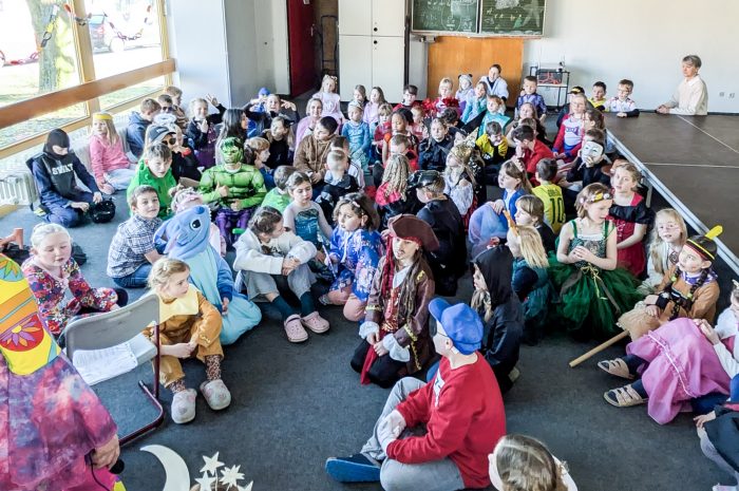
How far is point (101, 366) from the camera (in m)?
2.982
